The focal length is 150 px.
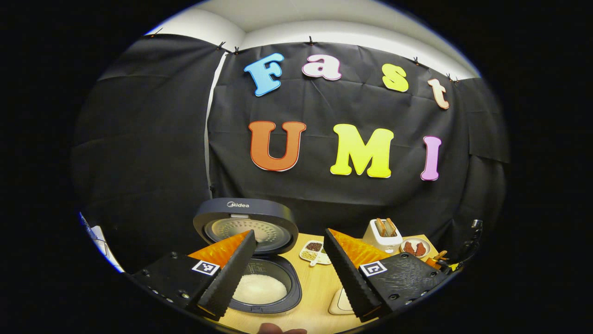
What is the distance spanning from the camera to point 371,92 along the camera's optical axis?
2.070 feet

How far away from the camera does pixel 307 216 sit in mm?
772

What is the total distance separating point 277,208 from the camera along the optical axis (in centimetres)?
25.3

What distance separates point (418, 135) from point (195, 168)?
1282 millimetres

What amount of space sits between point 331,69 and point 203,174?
3.372 feet

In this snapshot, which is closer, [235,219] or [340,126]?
[235,219]

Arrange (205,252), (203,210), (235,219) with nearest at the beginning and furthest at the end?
(205,252) → (203,210) → (235,219)

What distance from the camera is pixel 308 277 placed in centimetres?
39.0

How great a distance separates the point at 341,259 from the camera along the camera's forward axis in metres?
0.088

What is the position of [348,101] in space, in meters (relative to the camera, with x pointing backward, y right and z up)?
(-0.671, 0.272, 0.404)

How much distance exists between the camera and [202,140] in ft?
2.403

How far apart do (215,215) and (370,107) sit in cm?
82.9

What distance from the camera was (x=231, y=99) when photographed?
0.756 meters

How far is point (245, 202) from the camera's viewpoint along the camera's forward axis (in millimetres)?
232

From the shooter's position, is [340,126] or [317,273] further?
[340,126]

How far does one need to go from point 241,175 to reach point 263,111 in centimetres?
43.4

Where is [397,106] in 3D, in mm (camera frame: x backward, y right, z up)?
(-611, 562, 395)
